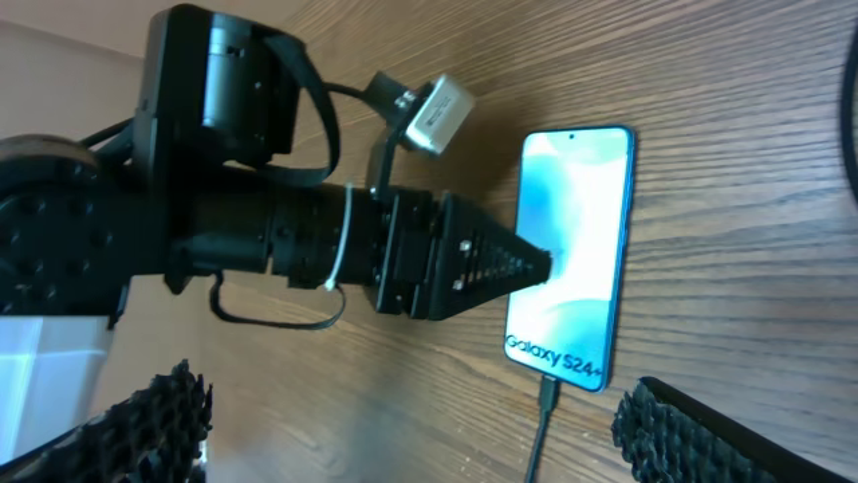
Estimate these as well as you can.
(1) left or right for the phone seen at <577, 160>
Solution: right
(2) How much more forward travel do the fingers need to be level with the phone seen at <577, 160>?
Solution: 19.1cm
